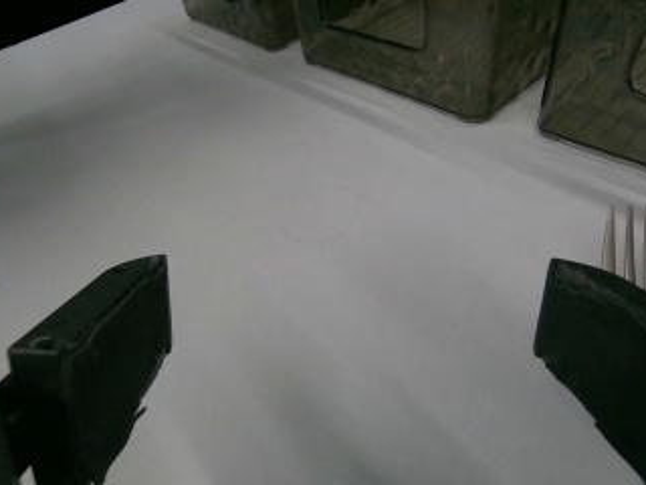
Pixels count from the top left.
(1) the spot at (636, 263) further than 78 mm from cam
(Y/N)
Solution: Y
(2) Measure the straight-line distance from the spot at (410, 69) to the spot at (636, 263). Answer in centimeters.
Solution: 14.6 cm
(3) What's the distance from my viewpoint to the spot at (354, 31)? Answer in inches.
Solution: 10.2 in
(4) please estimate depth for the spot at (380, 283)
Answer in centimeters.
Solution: 17.1 cm
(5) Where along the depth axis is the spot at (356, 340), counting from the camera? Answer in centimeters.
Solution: 15.7 cm
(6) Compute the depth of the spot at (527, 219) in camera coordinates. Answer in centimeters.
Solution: 17.8 cm
